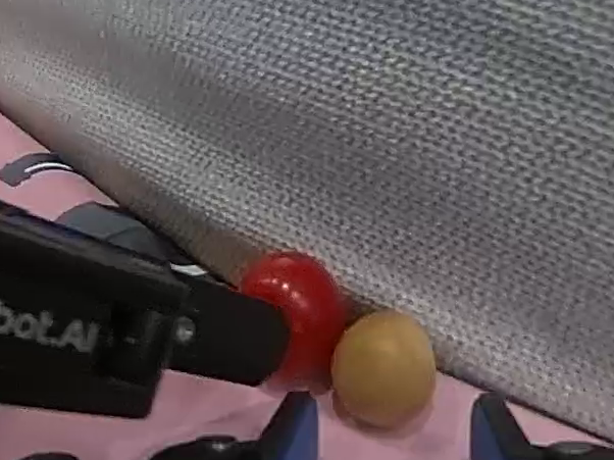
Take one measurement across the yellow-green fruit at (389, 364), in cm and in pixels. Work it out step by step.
True span ≈ 2.6 cm
Endpoints: (341, 406), (425, 334)
Span in the image = √((425 − 341)² + (406 − 334)²) = 111 px
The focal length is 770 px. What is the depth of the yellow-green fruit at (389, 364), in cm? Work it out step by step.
Depth = focal length × true span / span in the image = 770 × 2.6 / 111 = 18.0 cm
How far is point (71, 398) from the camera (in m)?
0.10
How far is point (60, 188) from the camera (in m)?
0.23
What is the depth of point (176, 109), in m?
0.22
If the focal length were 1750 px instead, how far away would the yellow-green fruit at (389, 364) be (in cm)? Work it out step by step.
Depth = focal length × true span / span in the image = 1750 × 2.6 / 111 = 41.0 cm
